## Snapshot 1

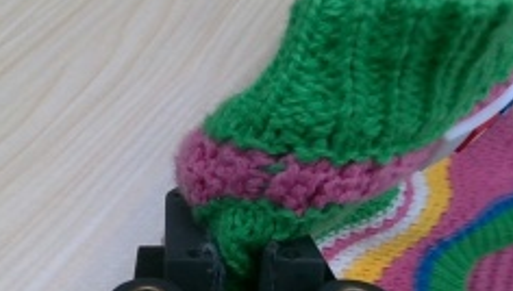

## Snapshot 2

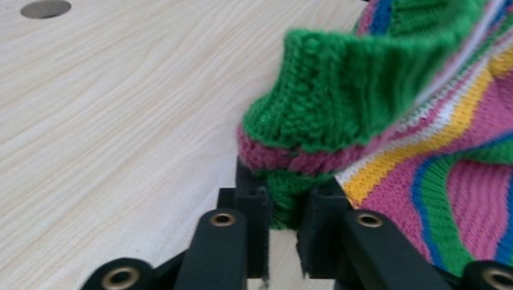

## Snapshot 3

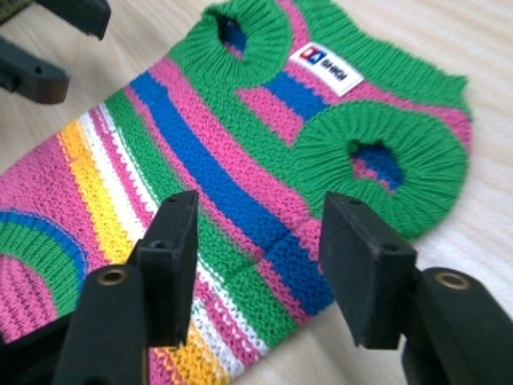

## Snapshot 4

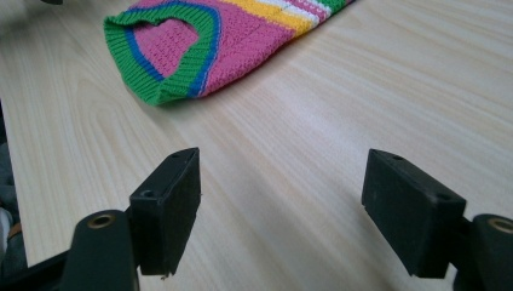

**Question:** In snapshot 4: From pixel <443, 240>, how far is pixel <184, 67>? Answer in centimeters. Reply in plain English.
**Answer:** Roughly 15.9 cm.

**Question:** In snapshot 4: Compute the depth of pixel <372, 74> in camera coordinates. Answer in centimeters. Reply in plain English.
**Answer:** Somewhere near 14.6 cm.

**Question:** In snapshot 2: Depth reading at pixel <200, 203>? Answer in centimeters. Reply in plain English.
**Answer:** 17.9 cm from the camera.

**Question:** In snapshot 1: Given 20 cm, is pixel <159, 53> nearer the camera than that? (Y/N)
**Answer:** N

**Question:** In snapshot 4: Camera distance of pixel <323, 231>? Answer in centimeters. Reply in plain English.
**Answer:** I'd estimate 11.2 cm.

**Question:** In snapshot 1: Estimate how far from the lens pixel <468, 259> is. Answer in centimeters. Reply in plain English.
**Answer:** Maybe 20.3 cm.

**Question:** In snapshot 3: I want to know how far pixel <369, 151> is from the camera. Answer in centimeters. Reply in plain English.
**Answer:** Close to 15.4 cm.

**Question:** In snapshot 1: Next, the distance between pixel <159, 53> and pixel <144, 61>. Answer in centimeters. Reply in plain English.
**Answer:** It's about 1.1 cm.

